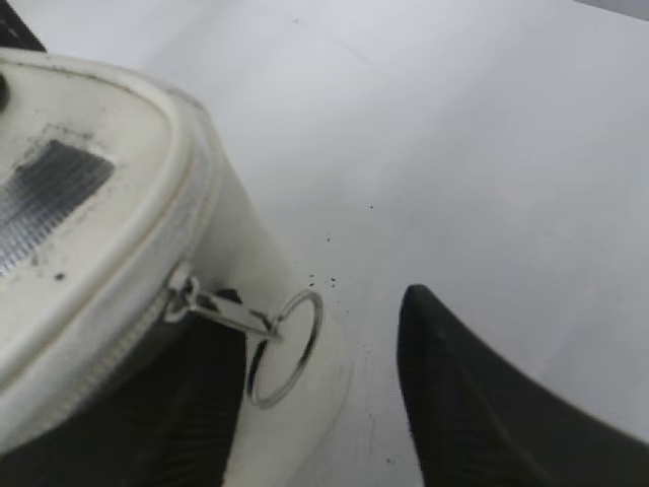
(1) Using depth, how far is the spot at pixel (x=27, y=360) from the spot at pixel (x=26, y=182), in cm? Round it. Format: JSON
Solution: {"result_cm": 4}
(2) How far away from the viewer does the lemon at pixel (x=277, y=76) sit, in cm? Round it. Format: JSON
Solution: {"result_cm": null}
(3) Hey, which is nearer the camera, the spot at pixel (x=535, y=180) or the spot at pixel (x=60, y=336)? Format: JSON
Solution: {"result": "spot at pixel (x=60, y=336)"}
